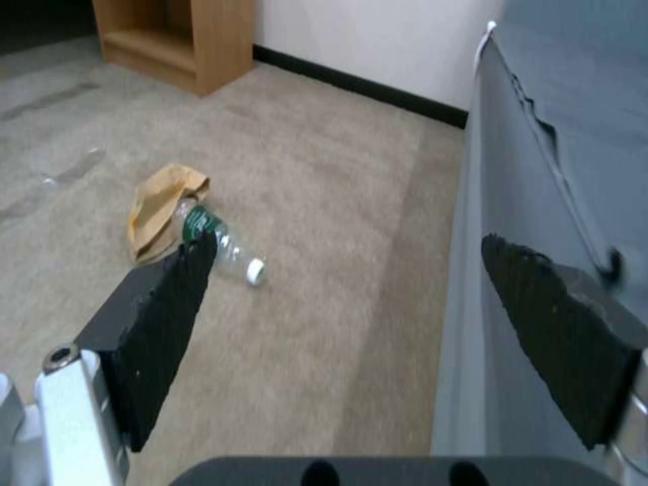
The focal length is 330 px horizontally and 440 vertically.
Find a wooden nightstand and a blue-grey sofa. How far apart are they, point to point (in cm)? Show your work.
Wooden nightstand: pixel (182, 34), depth ≈ 120.0 cm
Blue-grey sofa: pixel (540, 168), depth ≈ 26.2 cm
Offset in the image plane ≈ 88.1 cm
Depth offset = 120.0 - 26.2 = 93.8 cm
Straight-line distance = √(offset in the image plane² + depth offset²) = √(88.1² + 93.8²) = 128.7 cm
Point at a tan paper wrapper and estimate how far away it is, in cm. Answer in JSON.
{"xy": [158, 210], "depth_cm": 58.7}
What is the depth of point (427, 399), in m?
0.479
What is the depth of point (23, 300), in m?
0.488
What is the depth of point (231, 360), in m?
0.473
